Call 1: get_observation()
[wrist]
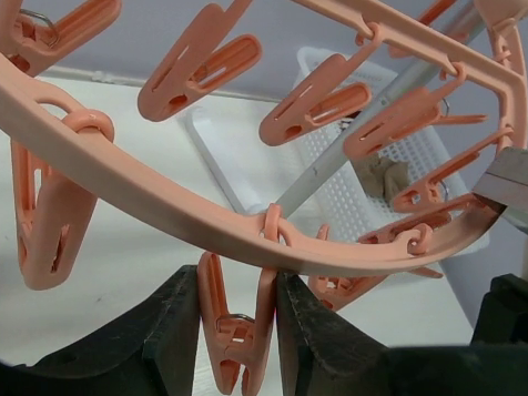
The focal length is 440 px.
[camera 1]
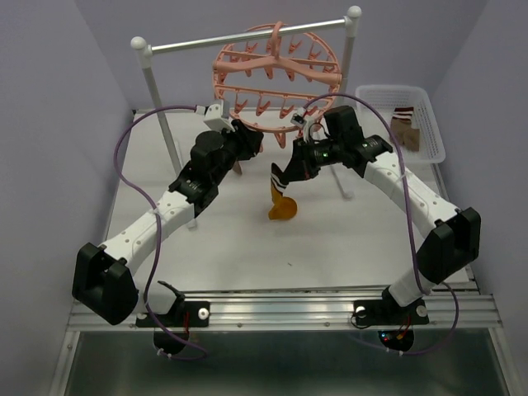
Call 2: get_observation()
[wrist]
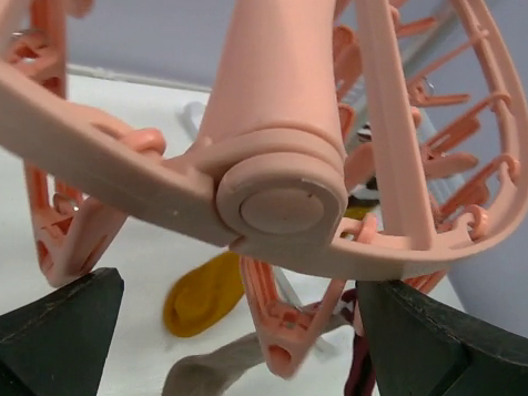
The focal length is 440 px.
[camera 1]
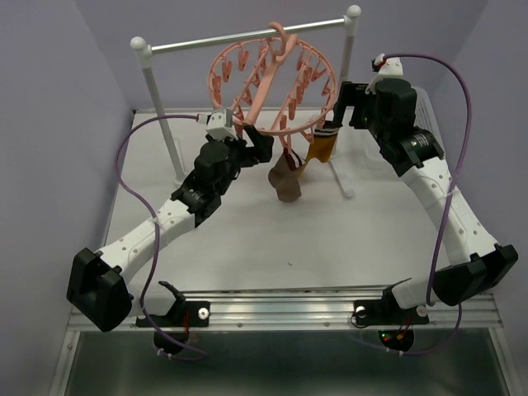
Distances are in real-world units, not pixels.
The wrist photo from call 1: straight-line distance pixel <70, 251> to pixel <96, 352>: 6.8 cm
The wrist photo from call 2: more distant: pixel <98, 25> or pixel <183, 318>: pixel <98, 25>
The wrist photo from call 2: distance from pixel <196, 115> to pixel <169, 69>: 8.1 cm
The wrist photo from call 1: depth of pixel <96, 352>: 7.0 cm
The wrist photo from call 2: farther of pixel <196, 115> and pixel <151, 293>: pixel <196, 115>
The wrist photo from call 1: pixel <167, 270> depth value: 46.0 cm
